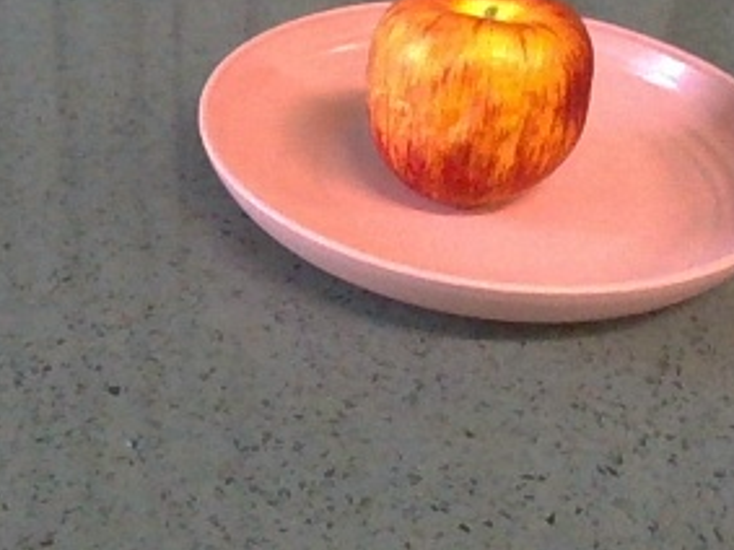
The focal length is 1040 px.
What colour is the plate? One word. Pink
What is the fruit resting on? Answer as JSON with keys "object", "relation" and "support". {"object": "apple", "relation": "on", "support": "plate"}
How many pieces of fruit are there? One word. One
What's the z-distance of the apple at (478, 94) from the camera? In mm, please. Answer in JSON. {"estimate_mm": 297}
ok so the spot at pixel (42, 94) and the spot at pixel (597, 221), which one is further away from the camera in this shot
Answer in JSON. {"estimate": "spot at pixel (42, 94)"}
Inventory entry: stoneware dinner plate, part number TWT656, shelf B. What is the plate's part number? The plate's part number is TWT656.
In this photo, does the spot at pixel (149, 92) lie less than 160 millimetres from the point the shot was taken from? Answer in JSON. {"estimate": false}
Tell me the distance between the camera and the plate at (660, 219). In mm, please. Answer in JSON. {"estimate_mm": 340}
